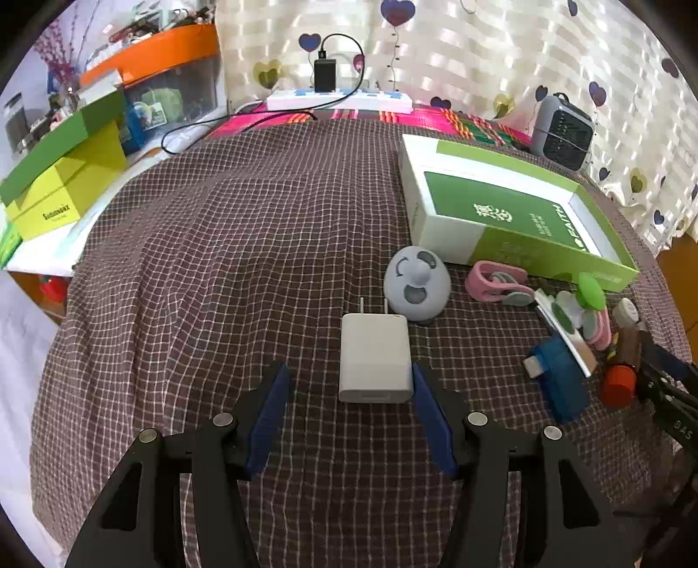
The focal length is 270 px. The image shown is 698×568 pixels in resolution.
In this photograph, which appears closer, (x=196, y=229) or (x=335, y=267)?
(x=335, y=267)

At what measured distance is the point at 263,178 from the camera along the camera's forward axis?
0.709ft

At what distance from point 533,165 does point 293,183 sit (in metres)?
0.26

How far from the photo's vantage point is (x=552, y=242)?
0.456 feet

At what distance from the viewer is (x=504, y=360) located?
13.3cm

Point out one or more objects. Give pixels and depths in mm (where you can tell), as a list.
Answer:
- power strip [364, 102]: 366 mm
- white charger [375, 358]: 113 mm
- orange-lidded bin [169, 62]
- grey-blue toy [417, 286]: 140 mm

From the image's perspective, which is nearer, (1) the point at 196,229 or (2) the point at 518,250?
(2) the point at 518,250

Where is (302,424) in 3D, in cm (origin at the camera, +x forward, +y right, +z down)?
(10.9, -2.0, 5.7)

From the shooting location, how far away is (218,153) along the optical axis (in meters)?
0.23

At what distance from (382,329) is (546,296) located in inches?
4.93

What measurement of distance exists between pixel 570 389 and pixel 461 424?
3.83 inches

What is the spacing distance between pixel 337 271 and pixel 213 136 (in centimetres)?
32.8

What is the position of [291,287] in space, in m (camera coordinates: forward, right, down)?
(0.156, -0.033, -0.006)

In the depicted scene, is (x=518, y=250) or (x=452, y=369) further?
(x=518, y=250)

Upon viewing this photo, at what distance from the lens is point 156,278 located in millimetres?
155

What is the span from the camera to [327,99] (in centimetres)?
36.2

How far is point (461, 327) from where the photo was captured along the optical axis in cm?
14.4

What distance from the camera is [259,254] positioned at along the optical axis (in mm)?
171
